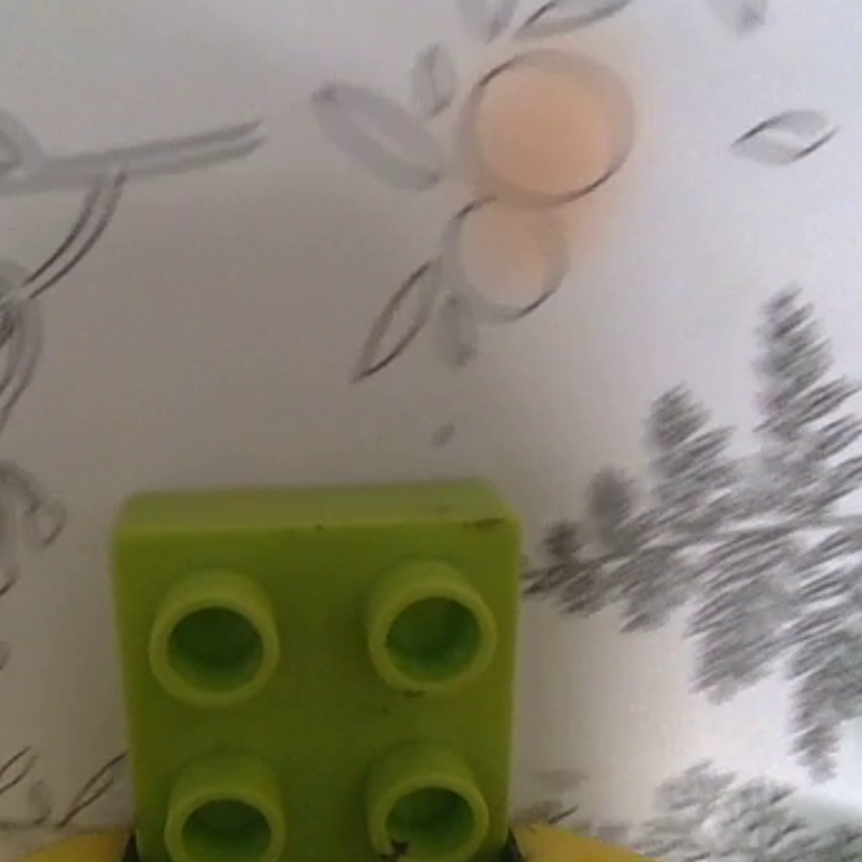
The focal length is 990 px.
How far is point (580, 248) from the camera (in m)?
0.079
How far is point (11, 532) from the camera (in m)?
0.083
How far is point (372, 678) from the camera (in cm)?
8.0
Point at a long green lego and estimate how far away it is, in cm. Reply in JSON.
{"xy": [314, 633], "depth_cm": 7.8}
